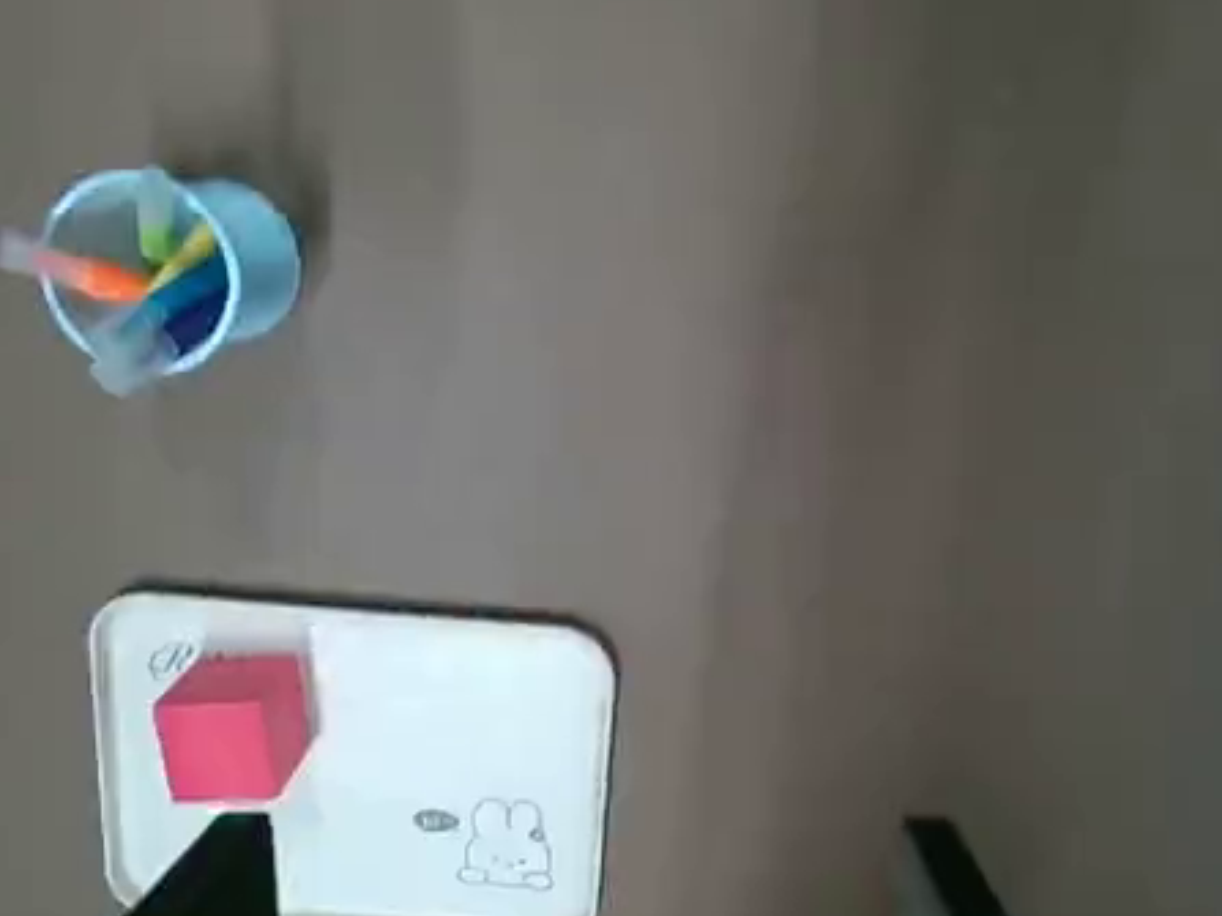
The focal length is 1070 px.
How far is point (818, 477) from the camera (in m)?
0.596
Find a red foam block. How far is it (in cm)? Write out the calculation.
Pixel: (233, 731)
Edges: (154, 730), (310, 730)
Span in pixels = 310 - 154 = 156 px
Physical span ≈ 8.4 cm
Depth = focal length * physical span / span in pixels = 1070 * 8.4 / 156 = 57.6 cm
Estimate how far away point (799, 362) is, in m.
0.579
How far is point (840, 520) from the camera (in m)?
0.602
